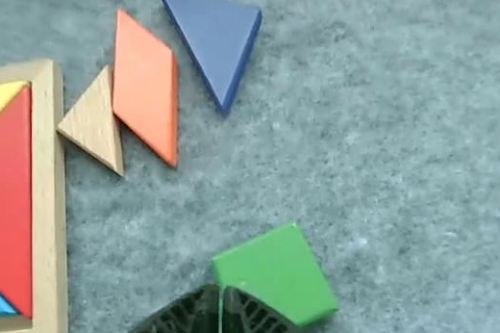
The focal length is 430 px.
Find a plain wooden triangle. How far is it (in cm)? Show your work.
Location: (93, 123)
Edges: (56, 128), (117, 120)
Span in pixels = √((117 − 56)² + (128 − 120)²) = 62 px
Physical span ≈ 2.5 cm
Depth = focal length × physical span / span in pixels = 430 × 2.5 / 62 = 17.3 cm
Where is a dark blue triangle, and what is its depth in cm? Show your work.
Location: (214, 37)
Edges: (190, 52), (260, 15)
Span in pixels = √((260 − 190)² + (52 − 15)²) = 79 px
Physical span ≈ 3.3 cm
Depth = focal length × physical span / span in pixels = 430 × 3.3 / 79 = 18.0 cm
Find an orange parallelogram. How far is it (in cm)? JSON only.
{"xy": [146, 85], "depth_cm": 17.8}
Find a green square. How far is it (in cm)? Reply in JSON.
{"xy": [274, 273], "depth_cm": 15.4}
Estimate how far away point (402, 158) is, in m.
0.17
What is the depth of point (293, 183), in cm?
17.1
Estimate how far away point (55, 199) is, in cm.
17.0
